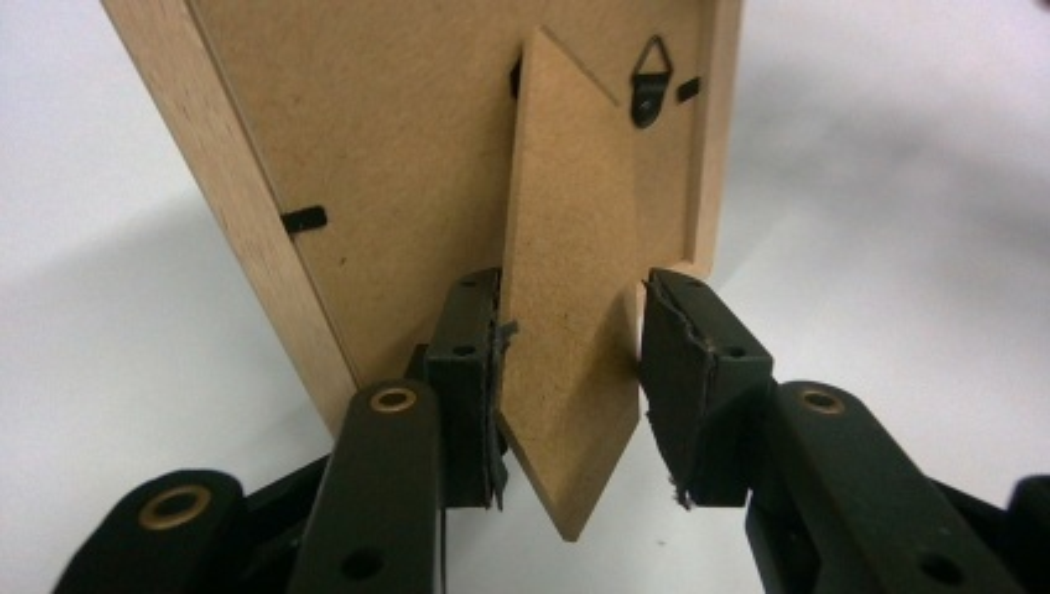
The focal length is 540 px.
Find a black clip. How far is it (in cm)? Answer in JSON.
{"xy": [650, 82], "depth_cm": 13.9}
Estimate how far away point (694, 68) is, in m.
0.15
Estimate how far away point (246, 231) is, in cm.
9.6
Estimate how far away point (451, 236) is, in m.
0.12
